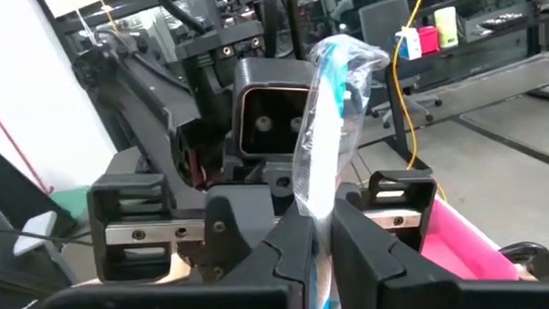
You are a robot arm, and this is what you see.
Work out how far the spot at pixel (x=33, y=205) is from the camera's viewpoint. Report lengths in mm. approximately 2848 mm
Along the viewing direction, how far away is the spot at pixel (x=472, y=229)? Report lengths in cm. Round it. approximately 40 cm
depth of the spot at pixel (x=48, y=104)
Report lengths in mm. approximately 3229 mm
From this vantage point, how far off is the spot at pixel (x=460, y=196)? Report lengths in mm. approximately 1967 mm
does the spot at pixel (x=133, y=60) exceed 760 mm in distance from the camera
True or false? false
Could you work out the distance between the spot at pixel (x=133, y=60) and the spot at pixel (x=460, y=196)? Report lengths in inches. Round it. approximately 82 in
